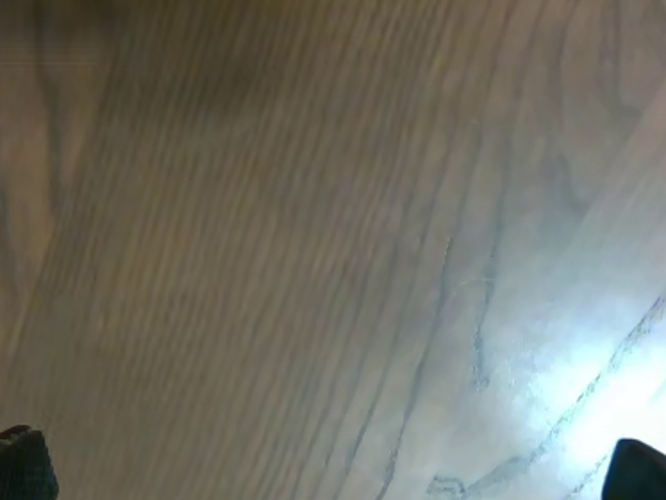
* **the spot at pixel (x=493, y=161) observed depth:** 0.211 m.
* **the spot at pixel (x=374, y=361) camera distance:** 0.230 m.
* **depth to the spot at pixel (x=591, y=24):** 0.200 m.
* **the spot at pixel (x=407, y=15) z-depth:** 0.202 m.
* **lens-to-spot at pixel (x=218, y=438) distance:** 0.239 m.
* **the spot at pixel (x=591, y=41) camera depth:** 0.202 m.
